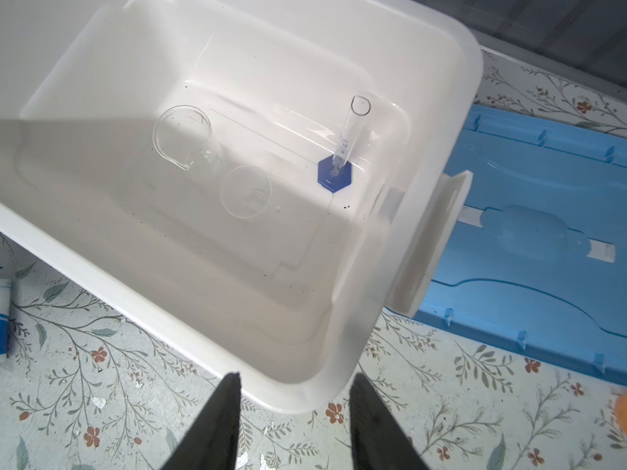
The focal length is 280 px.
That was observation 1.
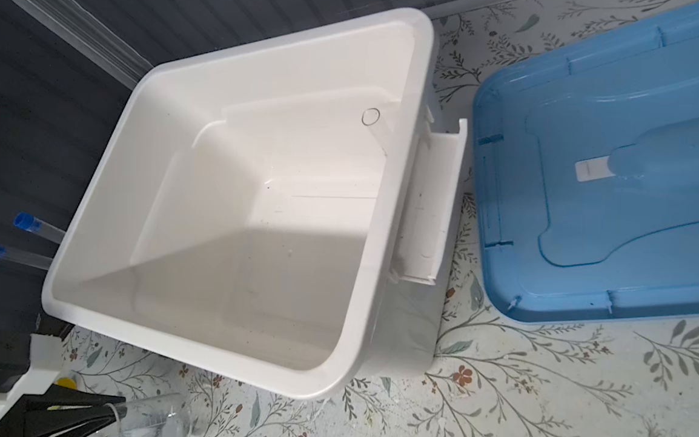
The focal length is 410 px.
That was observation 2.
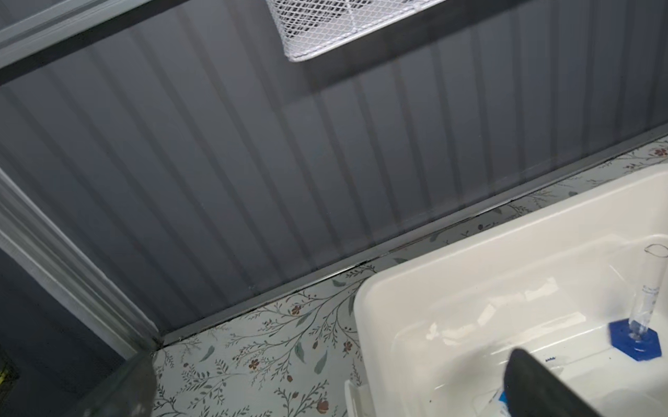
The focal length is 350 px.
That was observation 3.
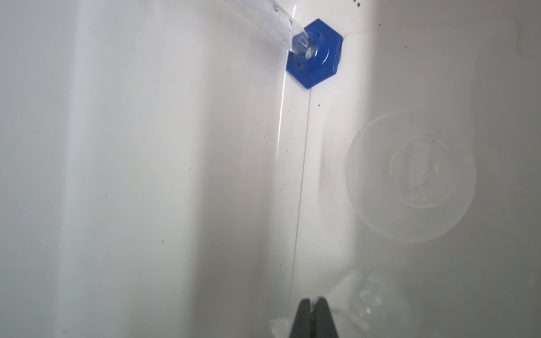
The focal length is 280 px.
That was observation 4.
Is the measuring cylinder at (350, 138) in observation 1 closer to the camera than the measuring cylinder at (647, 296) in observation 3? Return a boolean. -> true
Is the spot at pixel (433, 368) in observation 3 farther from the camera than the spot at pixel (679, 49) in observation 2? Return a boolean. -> true
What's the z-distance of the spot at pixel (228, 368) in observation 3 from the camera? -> 54.3 cm
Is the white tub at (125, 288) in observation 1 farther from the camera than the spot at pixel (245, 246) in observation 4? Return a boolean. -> false
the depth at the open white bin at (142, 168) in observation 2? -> 43.6 cm
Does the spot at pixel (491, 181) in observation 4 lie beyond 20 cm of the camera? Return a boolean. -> false
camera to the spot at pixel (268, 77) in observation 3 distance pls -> 44.2 cm
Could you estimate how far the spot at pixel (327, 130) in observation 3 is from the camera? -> 49.9 cm
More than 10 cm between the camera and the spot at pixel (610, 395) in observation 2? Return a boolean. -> true
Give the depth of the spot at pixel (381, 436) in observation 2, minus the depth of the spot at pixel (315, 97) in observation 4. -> 15.5 cm
